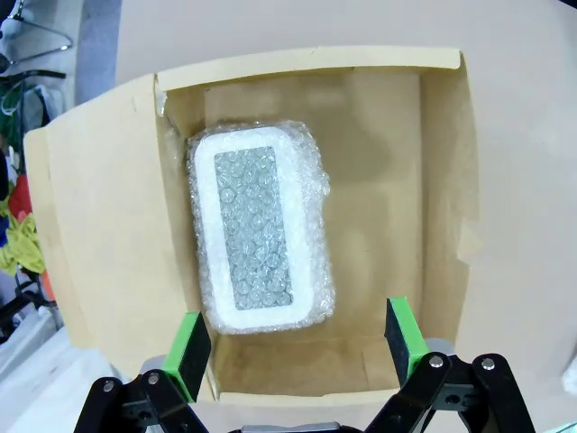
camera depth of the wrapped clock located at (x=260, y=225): 0.215 meters.
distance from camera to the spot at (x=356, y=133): 0.254 meters.
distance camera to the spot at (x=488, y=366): 0.085 meters.
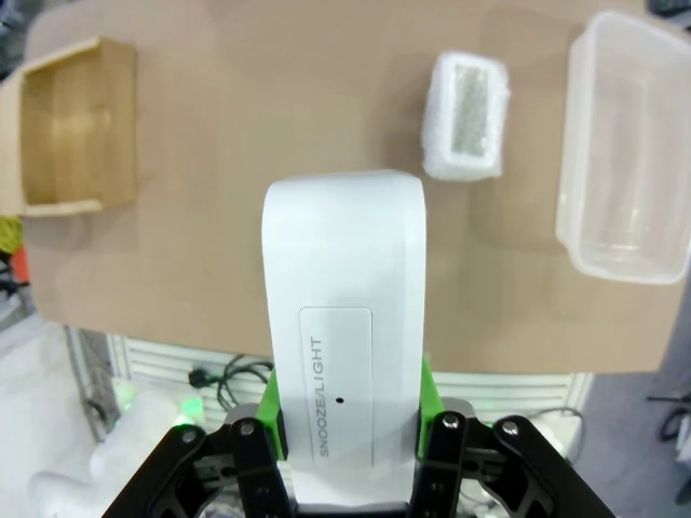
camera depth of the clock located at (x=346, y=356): 0.110 meters.
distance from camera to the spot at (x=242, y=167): 0.509 meters.
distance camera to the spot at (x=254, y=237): 0.534 meters.
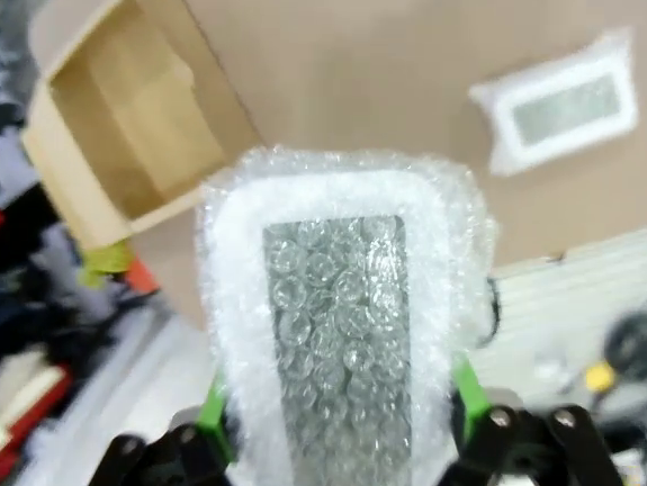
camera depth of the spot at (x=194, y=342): 1.775 meters.
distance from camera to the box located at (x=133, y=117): 0.493 meters.
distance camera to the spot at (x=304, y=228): 0.106 meters.
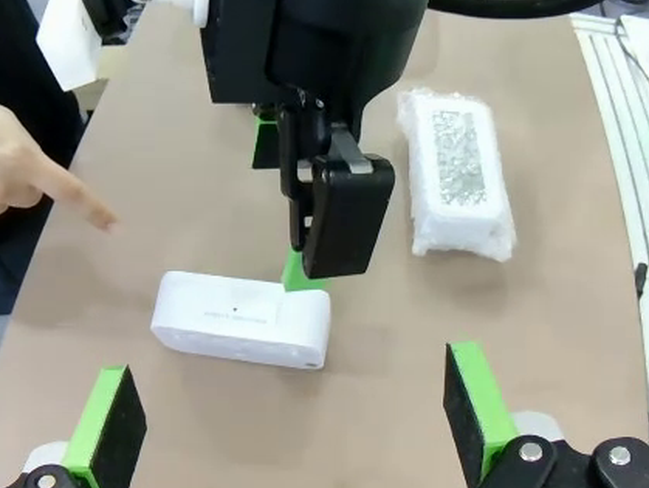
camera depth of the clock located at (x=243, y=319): 0.409 meters.
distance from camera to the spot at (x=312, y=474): 0.420 meters.
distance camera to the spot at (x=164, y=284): 0.426 meters.
